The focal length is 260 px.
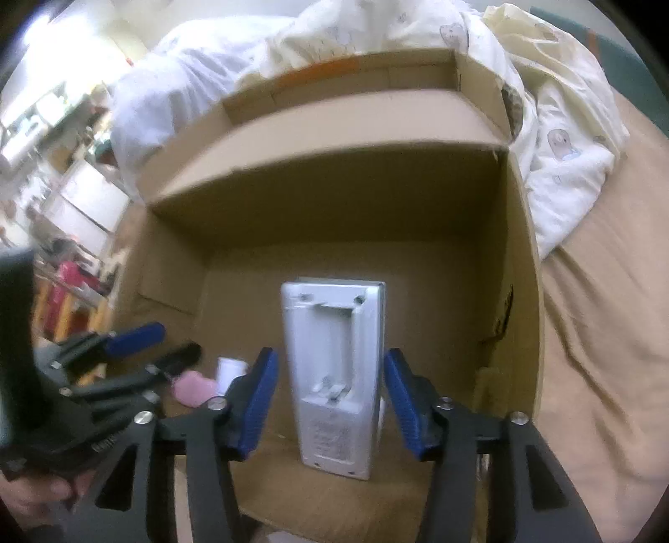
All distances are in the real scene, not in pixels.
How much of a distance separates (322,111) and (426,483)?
0.961 ft

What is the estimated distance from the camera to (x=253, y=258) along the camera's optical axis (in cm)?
25.1

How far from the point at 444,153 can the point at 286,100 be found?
23.4 cm

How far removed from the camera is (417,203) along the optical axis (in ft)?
0.48

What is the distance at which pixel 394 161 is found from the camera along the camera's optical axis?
118mm

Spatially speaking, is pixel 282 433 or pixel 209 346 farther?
pixel 209 346

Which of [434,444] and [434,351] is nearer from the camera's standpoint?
[434,444]

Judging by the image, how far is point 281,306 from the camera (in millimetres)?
222

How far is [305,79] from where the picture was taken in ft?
0.71

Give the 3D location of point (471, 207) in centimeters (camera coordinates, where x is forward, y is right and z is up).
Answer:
(13.6, 8.5, 5.0)

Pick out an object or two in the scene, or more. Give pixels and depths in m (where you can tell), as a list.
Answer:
- open cardboard box (335,133): 0.137 m
- tan sheet (605,334)
- pink toy (191,386): 0.203 m
- white bottle (230,371)

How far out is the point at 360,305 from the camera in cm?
11.2

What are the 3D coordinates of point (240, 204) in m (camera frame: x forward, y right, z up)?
(0.177, -0.069, 0.064)

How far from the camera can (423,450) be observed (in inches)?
2.50

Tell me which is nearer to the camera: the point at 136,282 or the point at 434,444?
the point at 434,444

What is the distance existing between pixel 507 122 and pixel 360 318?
12.5 cm

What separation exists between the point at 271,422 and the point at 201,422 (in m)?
0.14

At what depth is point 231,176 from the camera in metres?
0.15
